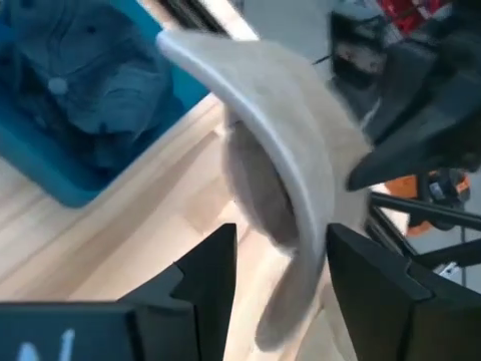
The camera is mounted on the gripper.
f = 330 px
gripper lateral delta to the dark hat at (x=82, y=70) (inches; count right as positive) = -7.4
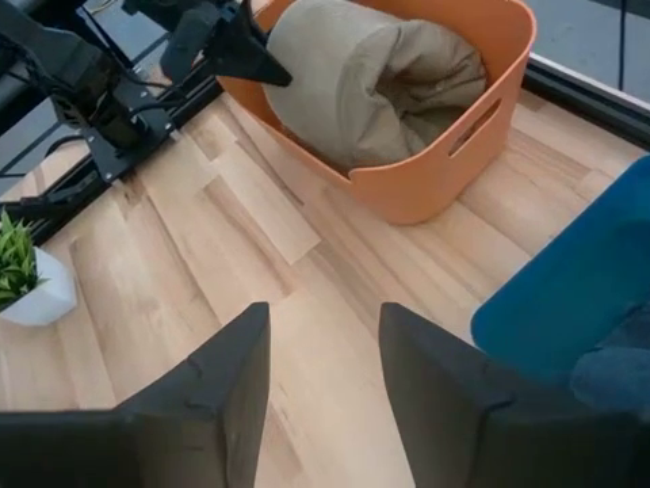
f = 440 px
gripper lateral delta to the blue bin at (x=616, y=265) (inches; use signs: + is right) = 9.3
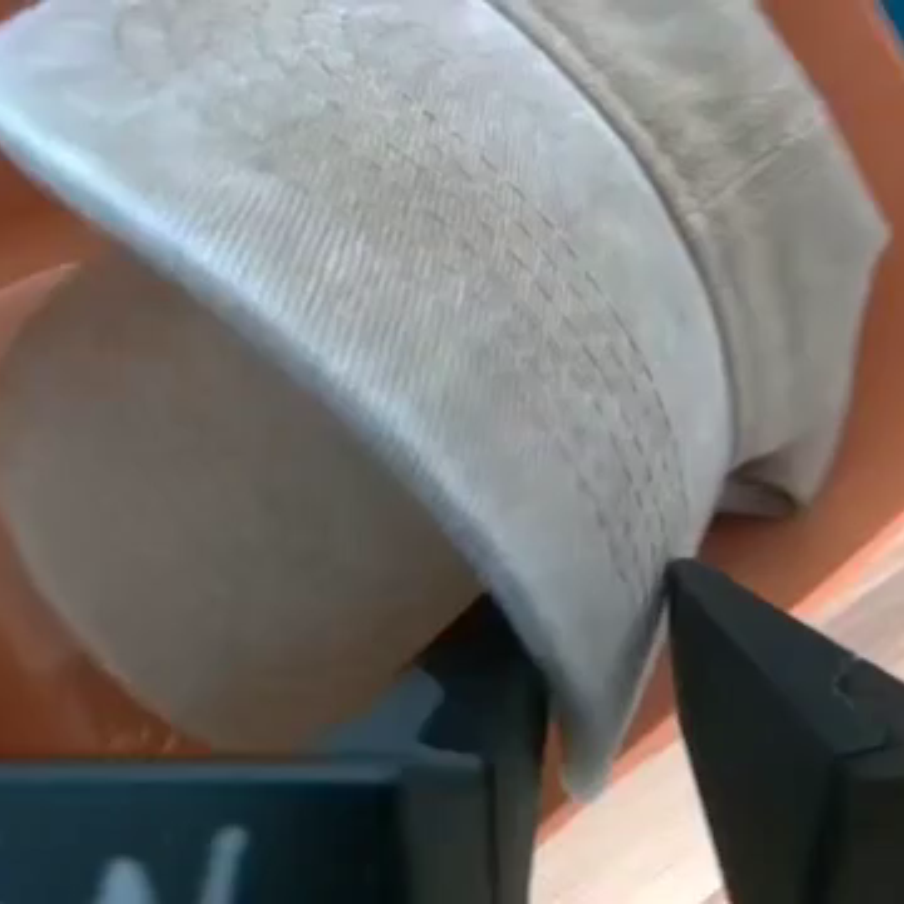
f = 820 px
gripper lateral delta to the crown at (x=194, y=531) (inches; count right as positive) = -2.5
